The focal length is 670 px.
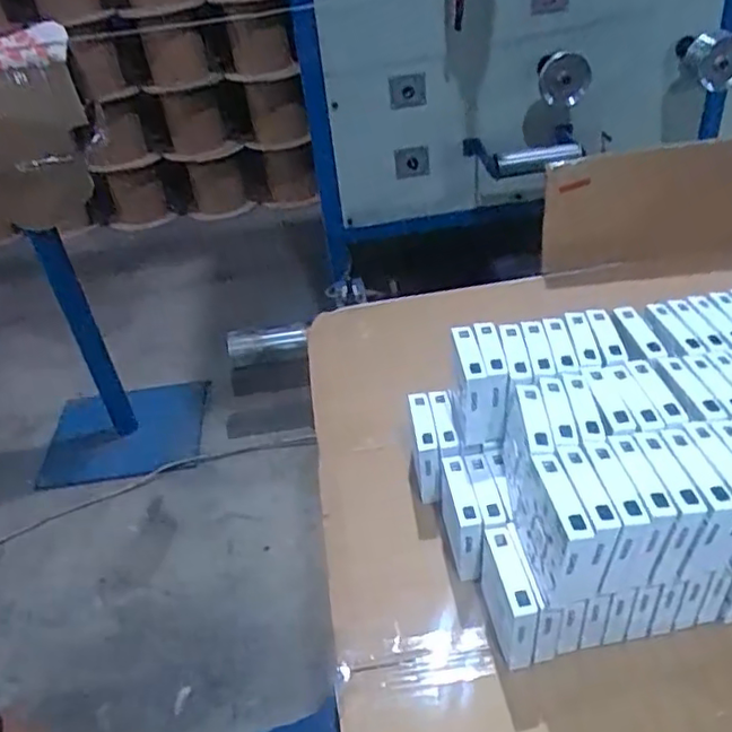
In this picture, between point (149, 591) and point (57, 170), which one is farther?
point (149, 591)

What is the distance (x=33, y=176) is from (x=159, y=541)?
0.889 meters

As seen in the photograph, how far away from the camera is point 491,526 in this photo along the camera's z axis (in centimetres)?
60.4

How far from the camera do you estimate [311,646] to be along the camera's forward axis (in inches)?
54.15

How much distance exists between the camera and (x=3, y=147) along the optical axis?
1.339 m

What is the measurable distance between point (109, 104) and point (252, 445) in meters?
1.242

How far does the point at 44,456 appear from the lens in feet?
6.505

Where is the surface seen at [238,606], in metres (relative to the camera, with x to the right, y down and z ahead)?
(-0.284, 0.536, 1.498)

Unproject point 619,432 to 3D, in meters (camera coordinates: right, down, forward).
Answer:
(0.211, 0.055, 0.558)

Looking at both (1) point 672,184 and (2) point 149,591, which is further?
(2) point 149,591

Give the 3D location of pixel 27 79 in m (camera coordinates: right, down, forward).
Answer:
(-0.638, -0.540, 1.266)

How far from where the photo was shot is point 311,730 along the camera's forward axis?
577 millimetres

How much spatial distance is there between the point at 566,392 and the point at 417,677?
0.929 feet

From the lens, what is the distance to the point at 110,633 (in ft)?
4.942

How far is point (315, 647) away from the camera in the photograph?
1.374 meters

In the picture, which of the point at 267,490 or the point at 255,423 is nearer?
the point at 267,490

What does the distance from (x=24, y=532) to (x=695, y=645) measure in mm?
1655

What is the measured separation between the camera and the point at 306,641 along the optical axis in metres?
1.386

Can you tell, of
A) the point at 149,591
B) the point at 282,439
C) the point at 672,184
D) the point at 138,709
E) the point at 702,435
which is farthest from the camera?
the point at 282,439

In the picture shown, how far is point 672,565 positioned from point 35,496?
1.711 m

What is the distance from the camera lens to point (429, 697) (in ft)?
1.870

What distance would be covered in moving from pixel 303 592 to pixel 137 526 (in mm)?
518

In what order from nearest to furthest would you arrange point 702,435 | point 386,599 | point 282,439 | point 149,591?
point 702,435 < point 386,599 < point 149,591 < point 282,439
